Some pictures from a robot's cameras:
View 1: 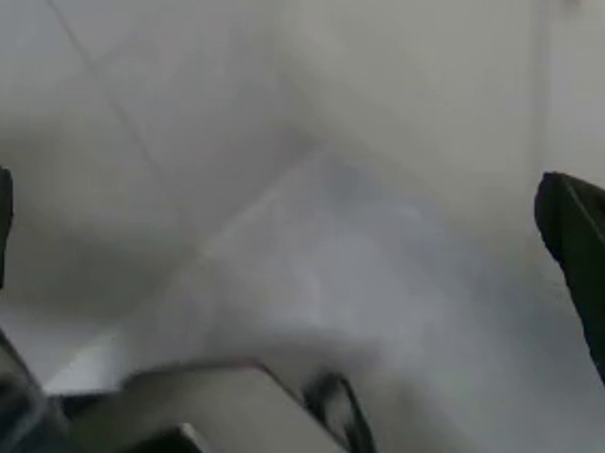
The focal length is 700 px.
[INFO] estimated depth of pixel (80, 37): 28.7 in.
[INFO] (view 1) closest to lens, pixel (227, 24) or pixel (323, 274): Pixel (227, 24).
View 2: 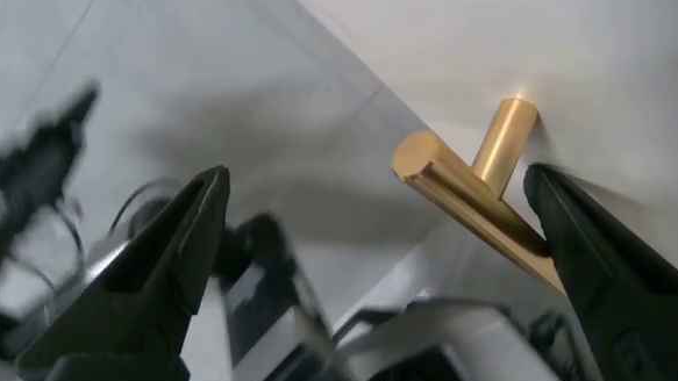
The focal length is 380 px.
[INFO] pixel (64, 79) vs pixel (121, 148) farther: Pixel (121, 148).
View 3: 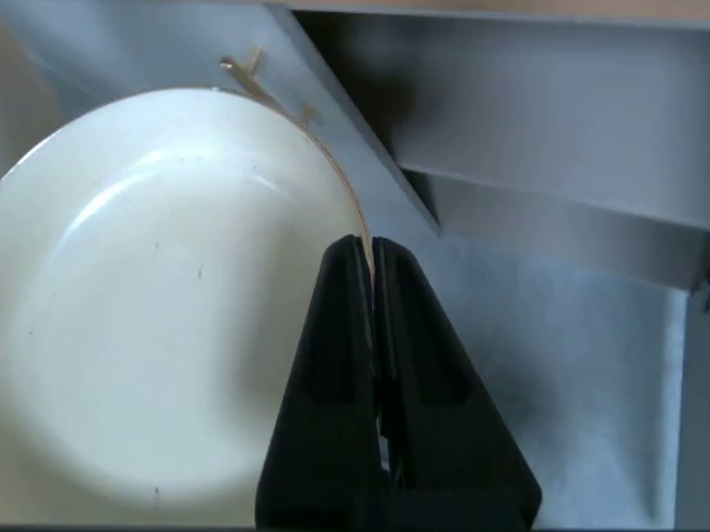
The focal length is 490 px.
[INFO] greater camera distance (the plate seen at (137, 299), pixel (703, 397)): Pixel (703, 397).
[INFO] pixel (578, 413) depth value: 32.5 in.
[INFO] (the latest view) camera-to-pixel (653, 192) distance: 19.8 in.
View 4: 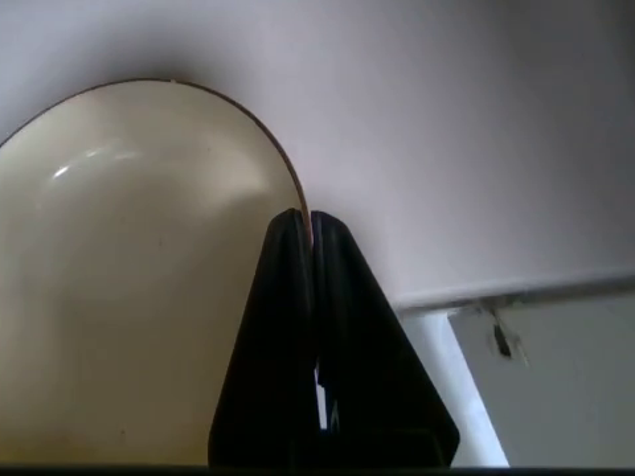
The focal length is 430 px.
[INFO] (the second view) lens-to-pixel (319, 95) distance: 23.8 in.
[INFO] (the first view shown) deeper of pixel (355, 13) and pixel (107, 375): Pixel (107, 375).
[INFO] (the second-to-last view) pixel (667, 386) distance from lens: 30.6 in.
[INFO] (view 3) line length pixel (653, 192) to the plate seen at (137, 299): 20.0 in.
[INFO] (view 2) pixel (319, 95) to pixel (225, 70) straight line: 5.7 in.
